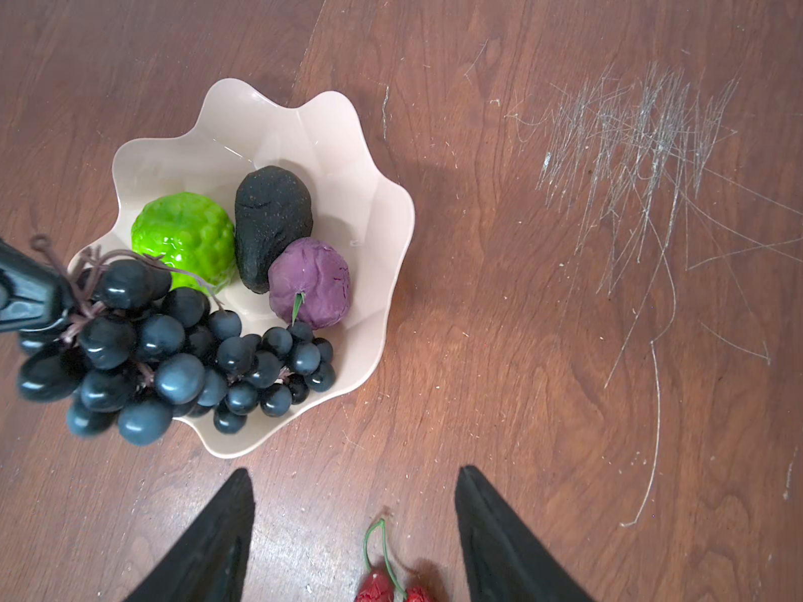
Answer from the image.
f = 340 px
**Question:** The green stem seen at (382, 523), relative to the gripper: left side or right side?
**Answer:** right

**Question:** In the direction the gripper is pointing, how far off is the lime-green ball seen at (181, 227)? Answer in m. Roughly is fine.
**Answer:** 0.17 m

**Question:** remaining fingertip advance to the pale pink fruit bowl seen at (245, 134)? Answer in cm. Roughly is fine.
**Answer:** 25 cm

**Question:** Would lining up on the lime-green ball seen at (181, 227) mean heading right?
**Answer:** no

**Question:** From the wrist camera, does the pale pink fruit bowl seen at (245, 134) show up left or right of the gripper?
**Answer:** left

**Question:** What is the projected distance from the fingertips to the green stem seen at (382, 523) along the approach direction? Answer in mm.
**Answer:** 84 mm

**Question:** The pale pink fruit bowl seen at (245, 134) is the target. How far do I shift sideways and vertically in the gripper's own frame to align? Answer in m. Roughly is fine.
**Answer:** left: 0.09 m, up: 0.07 m

